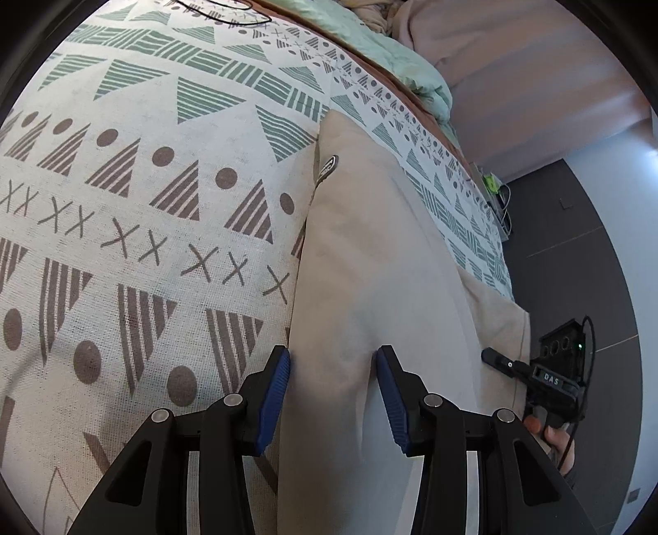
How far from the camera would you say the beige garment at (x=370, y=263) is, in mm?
141mm.
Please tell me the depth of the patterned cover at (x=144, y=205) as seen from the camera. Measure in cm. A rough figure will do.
10cm.
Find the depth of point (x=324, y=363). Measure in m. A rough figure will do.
0.11m.
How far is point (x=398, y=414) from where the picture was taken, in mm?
79mm.
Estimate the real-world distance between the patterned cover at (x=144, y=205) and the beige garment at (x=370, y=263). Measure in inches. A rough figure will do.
5in.
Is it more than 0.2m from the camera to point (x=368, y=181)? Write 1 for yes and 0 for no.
0
